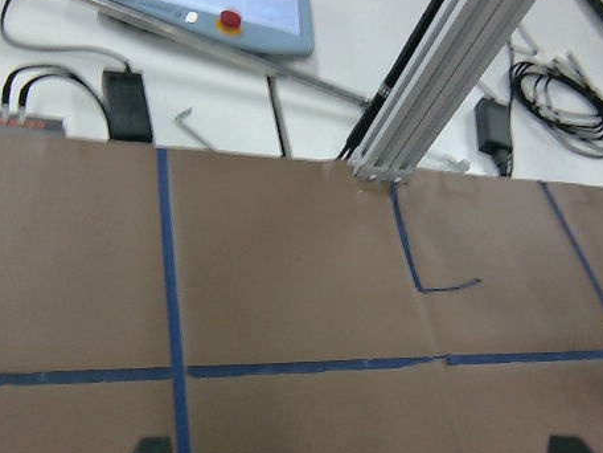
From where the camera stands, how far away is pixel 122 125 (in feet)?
2.191

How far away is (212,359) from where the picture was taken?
500mm

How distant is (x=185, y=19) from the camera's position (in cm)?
80.7

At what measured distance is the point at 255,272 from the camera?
22.15 inches

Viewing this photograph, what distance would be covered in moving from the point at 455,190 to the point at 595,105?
0.535 metres

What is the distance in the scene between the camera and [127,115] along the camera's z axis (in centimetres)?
67.9

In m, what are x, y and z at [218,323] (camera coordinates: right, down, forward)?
(-0.070, 0.082, 0.521)

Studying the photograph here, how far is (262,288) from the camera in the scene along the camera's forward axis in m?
0.555

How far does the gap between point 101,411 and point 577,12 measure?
1.289 metres

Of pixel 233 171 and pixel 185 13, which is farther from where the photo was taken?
pixel 185 13

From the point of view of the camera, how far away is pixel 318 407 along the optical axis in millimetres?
506

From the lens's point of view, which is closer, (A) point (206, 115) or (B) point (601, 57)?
(A) point (206, 115)

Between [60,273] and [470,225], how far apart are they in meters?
0.433

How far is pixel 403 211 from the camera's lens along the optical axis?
2.197 feet

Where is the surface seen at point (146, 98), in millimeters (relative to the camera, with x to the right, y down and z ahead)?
(-177, -146, 705)

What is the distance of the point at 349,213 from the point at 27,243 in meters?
0.307
